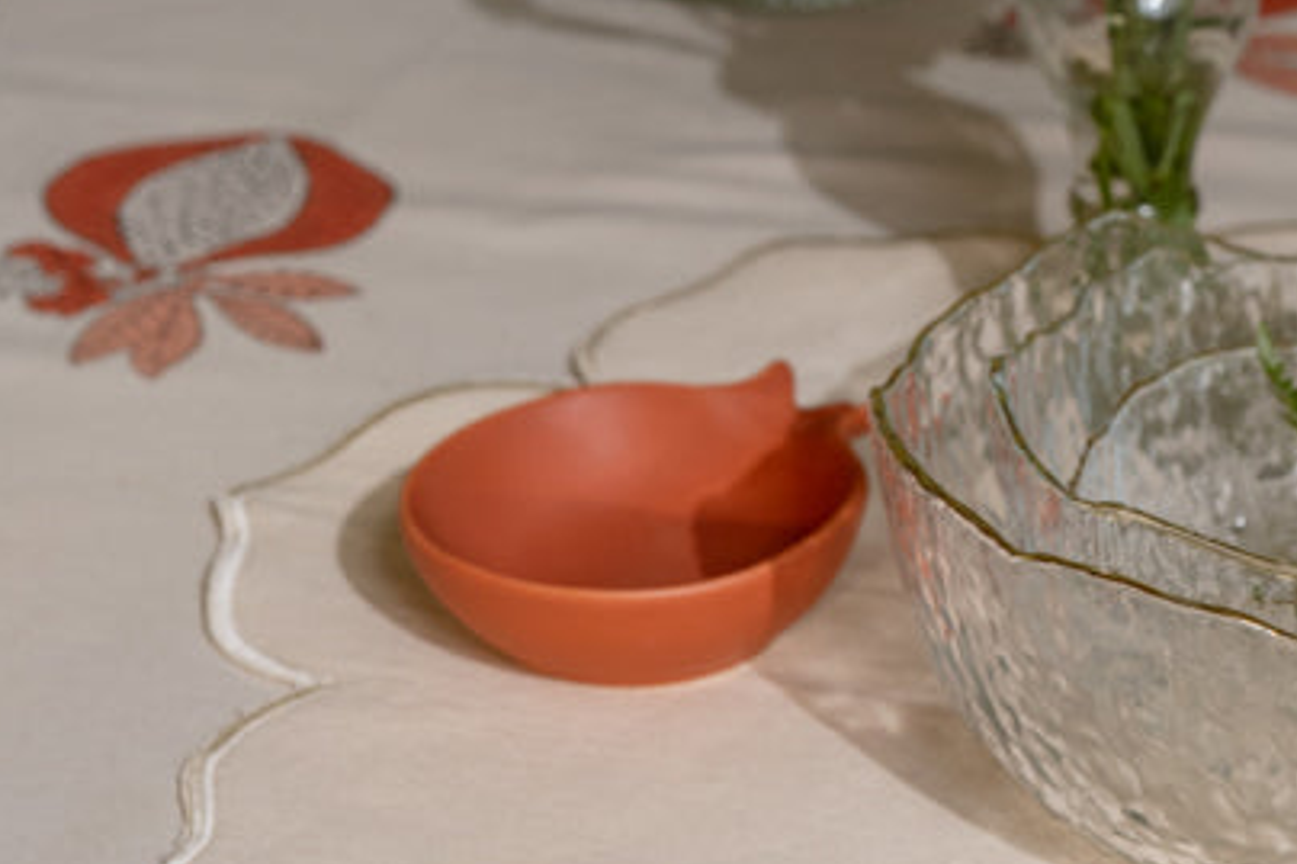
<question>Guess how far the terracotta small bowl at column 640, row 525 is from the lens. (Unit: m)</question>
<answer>Approximately 1.100 m.</answer>
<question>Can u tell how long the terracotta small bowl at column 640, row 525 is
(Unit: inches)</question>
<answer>Approximately 3.6 in.</answer>
